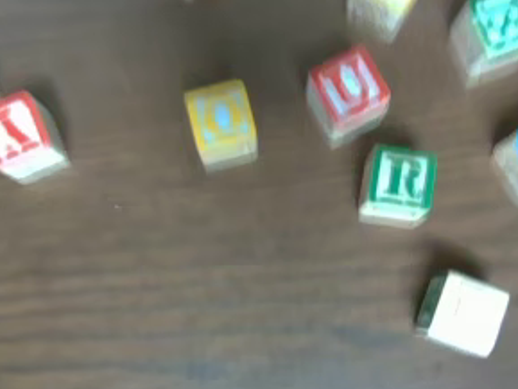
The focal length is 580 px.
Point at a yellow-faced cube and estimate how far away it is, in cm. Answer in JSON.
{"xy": [219, 108], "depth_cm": 27.9}
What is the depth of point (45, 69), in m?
0.317
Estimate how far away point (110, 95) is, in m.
0.314
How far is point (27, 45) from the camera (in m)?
0.318
